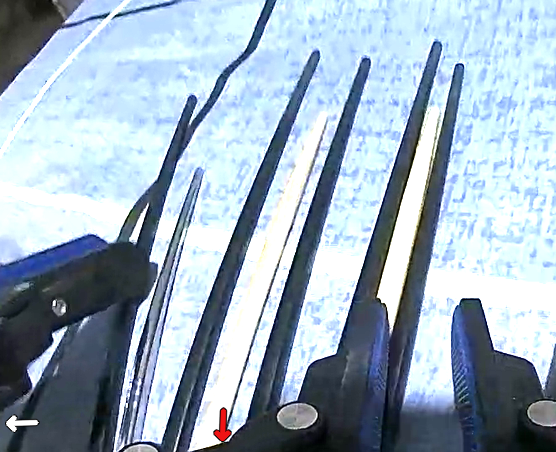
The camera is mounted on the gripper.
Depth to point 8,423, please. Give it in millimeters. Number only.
171

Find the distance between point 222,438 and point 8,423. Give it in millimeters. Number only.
100

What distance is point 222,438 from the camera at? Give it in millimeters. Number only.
133

